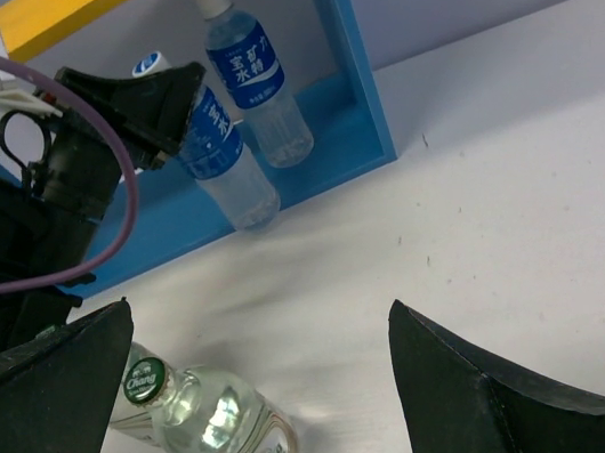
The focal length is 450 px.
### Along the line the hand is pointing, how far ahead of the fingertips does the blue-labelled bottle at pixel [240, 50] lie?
35.1 cm.

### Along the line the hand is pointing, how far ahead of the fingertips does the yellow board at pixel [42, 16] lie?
32.0 cm.

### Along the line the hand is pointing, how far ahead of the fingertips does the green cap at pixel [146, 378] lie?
2.5 cm.

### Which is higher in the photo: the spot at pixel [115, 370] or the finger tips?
The finger tips.

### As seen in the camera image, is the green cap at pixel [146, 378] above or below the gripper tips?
Below.

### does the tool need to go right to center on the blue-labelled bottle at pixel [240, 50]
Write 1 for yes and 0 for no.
0

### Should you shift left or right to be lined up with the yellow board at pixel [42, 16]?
Left.

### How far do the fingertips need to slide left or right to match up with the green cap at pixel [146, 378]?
6.4 cm left.

